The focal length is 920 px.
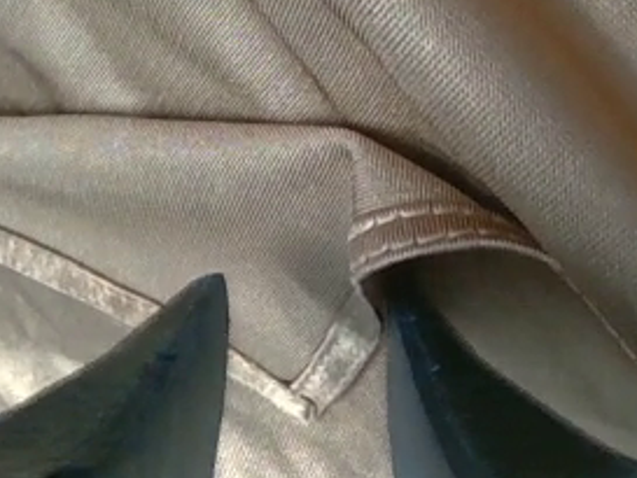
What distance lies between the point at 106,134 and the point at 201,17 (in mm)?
33

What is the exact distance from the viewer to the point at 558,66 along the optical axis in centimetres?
10.7

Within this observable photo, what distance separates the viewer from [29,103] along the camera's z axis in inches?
7.12

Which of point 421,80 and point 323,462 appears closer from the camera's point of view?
point 421,80

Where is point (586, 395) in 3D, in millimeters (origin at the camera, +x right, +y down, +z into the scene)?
(40, 23, 138)

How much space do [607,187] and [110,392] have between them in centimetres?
6.3

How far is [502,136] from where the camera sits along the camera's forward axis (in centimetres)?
11.1

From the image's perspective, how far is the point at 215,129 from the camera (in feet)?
0.49

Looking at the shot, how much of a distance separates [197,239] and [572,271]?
0.07m

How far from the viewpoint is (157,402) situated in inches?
3.83

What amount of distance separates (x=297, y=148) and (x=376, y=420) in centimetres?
6.1

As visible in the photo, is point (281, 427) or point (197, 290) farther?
point (281, 427)

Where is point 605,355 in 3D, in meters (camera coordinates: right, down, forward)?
(0.041, 0.017, 0.131)

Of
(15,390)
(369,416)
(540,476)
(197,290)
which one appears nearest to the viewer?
(540,476)

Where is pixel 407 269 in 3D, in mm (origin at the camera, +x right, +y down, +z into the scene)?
(14, 5, 142)

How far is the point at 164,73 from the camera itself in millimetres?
153

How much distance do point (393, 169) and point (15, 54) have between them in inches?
3.37

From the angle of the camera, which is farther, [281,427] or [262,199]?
[281,427]

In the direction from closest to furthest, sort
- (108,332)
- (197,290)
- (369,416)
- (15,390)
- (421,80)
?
1. (421,80)
2. (197,290)
3. (369,416)
4. (108,332)
5. (15,390)

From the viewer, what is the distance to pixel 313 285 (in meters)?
0.16

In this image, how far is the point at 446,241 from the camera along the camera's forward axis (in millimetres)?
123

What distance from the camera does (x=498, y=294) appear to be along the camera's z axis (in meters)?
0.14

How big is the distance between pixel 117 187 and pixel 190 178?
19mm
